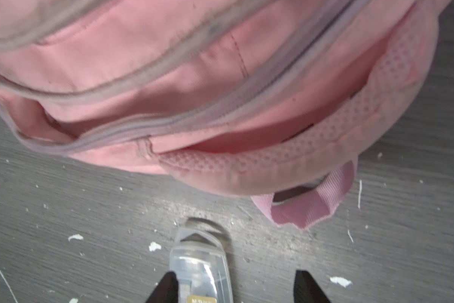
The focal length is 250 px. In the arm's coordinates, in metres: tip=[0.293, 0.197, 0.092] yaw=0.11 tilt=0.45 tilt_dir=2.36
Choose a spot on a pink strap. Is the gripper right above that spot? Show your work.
Pink strap: pixel (310, 206)
Going straight down, the gripper lands at: (266, 217)
Gap right in the picture: about 0.025 m
Gap up in the picture: about 0.004 m
Picture right, in the arm's axes = (cos(yaw), sin(yaw)) = (cos(0.11), sin(0.11)) = (0.994, 0.110)
Picture up, in the arm's axes = (-sin(yaw), cos(yaw)) = (-0.110, 0.994)
Move = gap right * picture right + gap up * picture up = 0.025 * (0.994, 0.110) + 0.004 * (-0.110, 0.994) = (0.024, 0.007) m
Goal = tip + move = (0.293, 0.197) + (0.024, 0.007) = (0.317, 0.204) m
Distance to move = sqrt(0.024^2 + 0.007^2) = 0.025 m
Lined up (within 0.02 m)? 0.025 >= 0.02, so no
